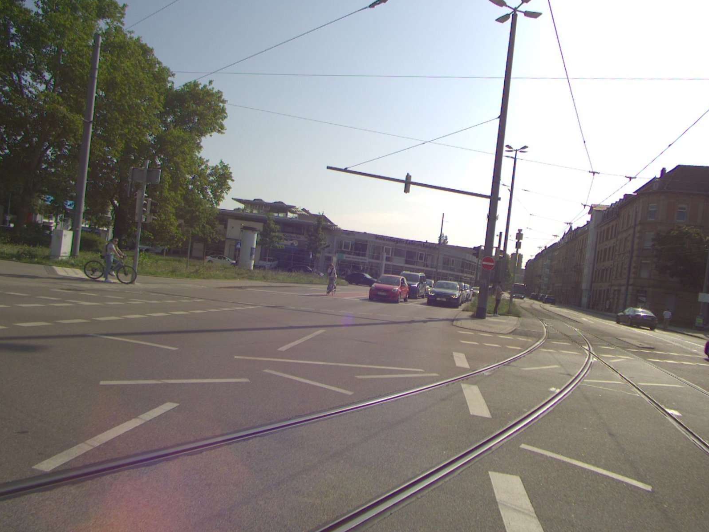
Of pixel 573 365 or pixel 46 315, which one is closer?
pixel 46 315

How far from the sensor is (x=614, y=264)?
210 ft

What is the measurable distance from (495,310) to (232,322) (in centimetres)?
1671

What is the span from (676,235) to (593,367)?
147 ft

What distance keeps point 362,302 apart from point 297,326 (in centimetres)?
1028

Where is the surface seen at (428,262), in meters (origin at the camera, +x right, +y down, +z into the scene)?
(12.62, -0.45, 74.13)

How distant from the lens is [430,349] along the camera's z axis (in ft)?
28.9

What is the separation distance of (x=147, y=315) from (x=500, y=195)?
15.6 metres

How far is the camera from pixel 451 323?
14.3 m

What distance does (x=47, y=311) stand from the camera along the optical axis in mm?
7513

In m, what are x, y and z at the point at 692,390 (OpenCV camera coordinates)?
(6.49, 2.30, 8.03)

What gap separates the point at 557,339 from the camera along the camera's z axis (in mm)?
14289

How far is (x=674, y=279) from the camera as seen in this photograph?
2024 inches

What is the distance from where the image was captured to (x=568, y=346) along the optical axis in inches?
497

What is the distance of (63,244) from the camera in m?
19.8

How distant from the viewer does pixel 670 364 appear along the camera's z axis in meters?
11.7

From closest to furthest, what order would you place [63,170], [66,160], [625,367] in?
[625,367]
[66,160]
[63,170]

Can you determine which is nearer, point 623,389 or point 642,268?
point 623,389

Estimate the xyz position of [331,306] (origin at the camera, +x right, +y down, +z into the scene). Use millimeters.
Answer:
(-803, 1411, 15761)

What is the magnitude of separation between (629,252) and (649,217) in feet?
17.6

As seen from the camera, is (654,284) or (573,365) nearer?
(573,365)

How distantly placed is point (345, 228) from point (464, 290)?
38.3 m

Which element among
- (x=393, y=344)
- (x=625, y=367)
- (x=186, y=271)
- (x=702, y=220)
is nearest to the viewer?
(x=393, y=344)
